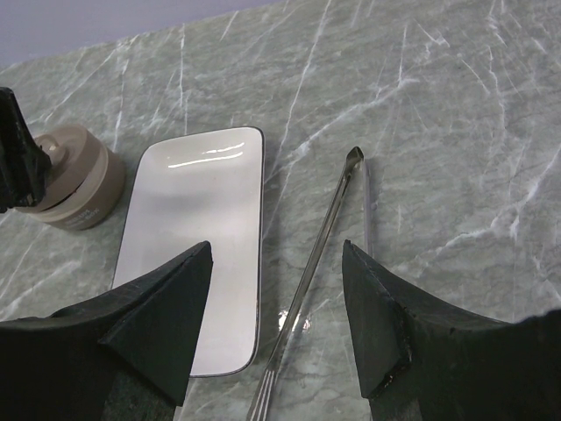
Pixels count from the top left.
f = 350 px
range to the surface at (x=327, y=385)	0.282m
range to the surface at (x=466, y=374)	0.051m
range to the surface at (x=316, y=96)	0.416m
range to the surface at (x=90, y=37)	0.587m
range to the surface at (x=39, y=166)	0.334m
